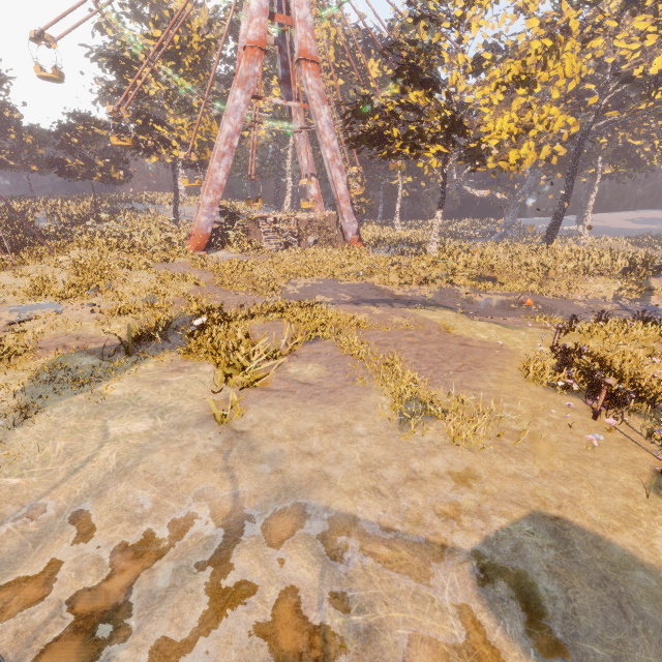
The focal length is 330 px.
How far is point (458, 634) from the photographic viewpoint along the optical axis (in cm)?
330

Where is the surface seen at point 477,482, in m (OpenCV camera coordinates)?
(2.30, 2.38, 5.20)

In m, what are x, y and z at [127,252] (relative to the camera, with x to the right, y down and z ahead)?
(-13.81, -5.30, 22.48)

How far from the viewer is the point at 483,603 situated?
357cm

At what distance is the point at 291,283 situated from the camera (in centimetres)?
2042

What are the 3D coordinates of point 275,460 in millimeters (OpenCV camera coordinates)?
(-901, 2114, 5391)

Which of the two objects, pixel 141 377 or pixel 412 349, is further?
pixel 412 349

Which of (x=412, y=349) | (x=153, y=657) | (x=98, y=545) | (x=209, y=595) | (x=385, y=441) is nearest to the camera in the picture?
(x=153, y=657)

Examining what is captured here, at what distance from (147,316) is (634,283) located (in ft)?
94.3

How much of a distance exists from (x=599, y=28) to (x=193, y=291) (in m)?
31.7

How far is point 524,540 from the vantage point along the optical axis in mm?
4312

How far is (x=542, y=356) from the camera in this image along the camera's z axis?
1012 centimetres

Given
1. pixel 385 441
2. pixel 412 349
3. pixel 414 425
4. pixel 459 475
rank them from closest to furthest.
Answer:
pixel 459 475 → pixel 385 441 → pixel 414 425 → pixel 412 349

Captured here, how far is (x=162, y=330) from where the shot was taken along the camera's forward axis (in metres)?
9.77

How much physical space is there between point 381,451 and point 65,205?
195 feet

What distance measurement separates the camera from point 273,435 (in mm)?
5953

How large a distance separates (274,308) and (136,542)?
988 centimetres

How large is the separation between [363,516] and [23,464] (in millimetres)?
5049

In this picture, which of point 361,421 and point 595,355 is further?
point 595,355

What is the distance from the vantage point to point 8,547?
387cm

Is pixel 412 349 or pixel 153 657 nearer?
pixel 153 657

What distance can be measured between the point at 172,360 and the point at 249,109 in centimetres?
5830

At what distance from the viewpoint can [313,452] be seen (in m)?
5.63
